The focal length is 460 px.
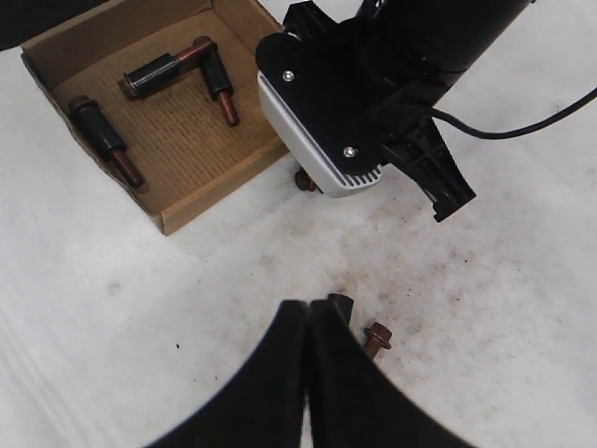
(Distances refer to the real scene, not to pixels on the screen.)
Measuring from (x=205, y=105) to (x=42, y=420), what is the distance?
0.760 ft

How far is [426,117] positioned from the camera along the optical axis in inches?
10.44

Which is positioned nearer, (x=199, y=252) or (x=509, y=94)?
(x=199, y=252)

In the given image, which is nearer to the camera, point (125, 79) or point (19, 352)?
point (19, 352)

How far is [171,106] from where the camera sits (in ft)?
1.15

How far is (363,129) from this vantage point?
20.2cm

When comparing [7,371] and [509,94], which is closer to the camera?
[7,371]

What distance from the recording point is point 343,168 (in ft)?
0.63

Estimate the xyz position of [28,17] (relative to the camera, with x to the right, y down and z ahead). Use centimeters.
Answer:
(-20.7, -14.3, 35.6)

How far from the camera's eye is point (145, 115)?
34.4 cm

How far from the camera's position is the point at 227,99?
350 mm

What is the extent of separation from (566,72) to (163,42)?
371 millimetres

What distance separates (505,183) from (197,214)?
0.822ft

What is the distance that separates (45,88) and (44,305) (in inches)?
5.48

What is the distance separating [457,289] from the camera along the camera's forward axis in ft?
1.11

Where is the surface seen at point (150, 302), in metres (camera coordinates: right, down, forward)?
(-0.095, 0.063, 0.295)

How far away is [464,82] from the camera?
1.367 feet
